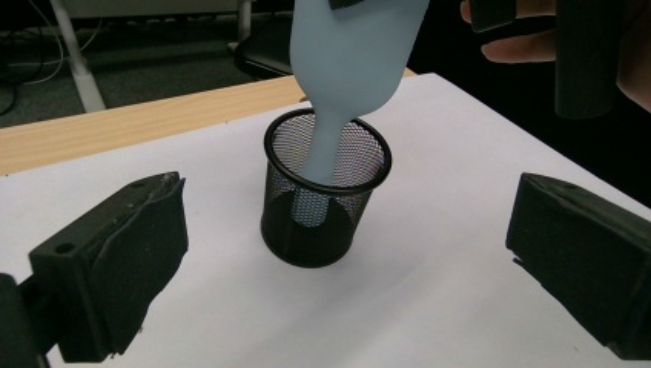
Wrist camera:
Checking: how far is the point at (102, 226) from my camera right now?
6.3 cm.
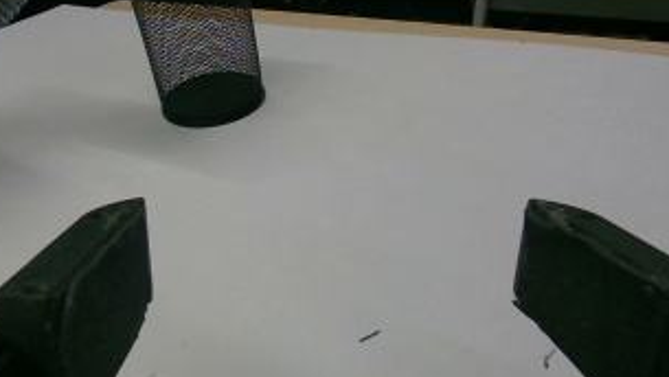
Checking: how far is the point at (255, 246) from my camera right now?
24.6 cm.
